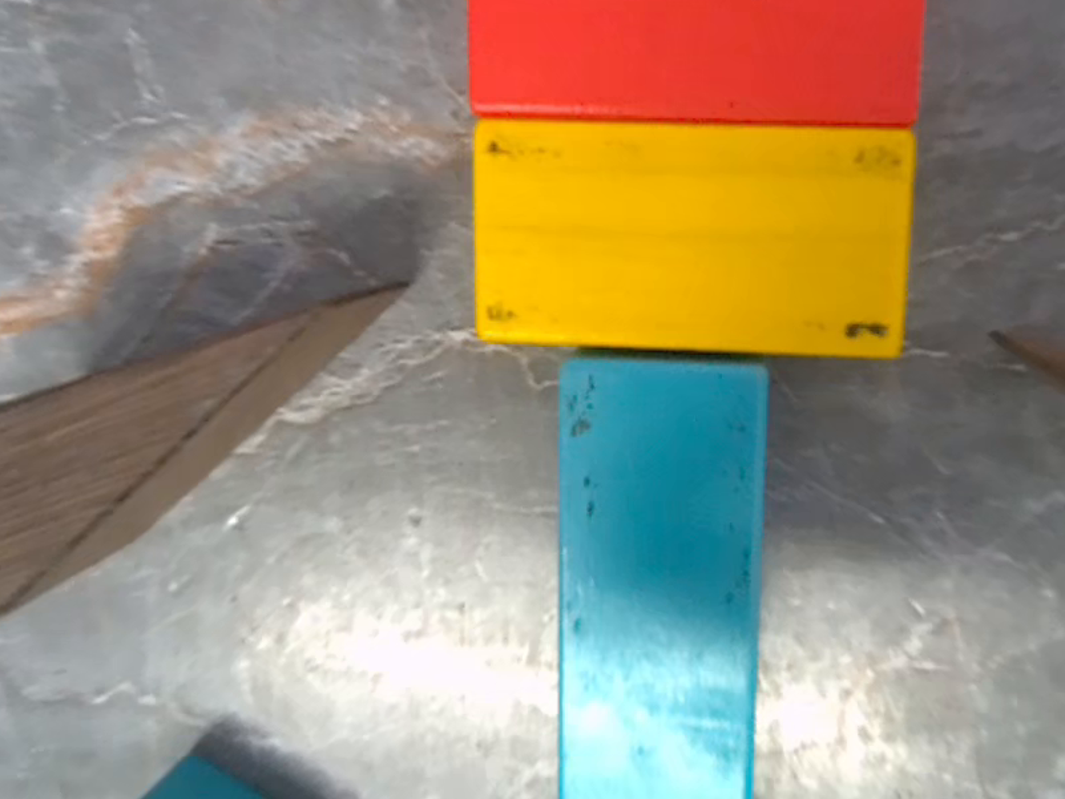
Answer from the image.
The direct distance between the teal bar seen at (661, 426) and the yellow block seen at (653, 237) works out to 2.4 cm.
Measured end to end, the yellow block seen at (653, 237) is approximately 5.9 cm.
Measured from the camera, the yellow block seen at (653, 237) is 12.2 cm away.
